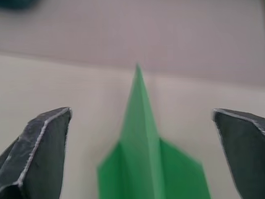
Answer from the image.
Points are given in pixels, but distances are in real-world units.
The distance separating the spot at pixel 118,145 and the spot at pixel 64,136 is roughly 87 millimetres.
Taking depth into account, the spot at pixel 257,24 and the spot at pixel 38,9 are 242 millimetres apart.
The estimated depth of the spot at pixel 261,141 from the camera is 72 millimetres.
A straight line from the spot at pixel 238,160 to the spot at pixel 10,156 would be 72 millimetres long.
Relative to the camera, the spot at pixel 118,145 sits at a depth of 180 millimetres.
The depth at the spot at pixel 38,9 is 260 millimetres.
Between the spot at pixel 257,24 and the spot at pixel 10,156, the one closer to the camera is the spot at pixel 10,156.
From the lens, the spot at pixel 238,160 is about 86 millimetres away.
